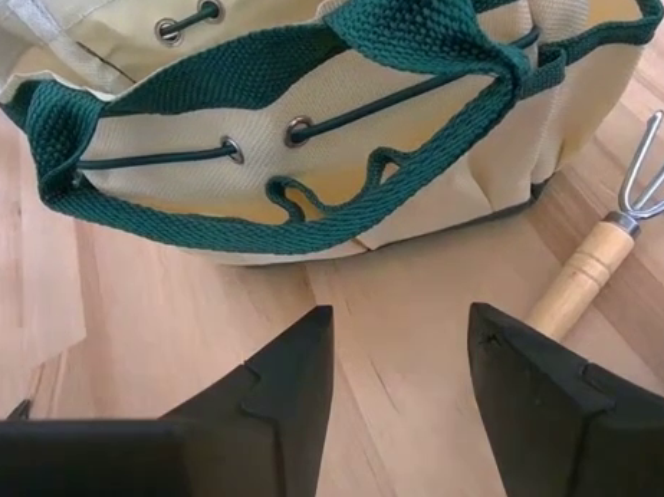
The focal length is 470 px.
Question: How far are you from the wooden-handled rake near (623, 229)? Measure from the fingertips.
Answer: roughly 0.128 m

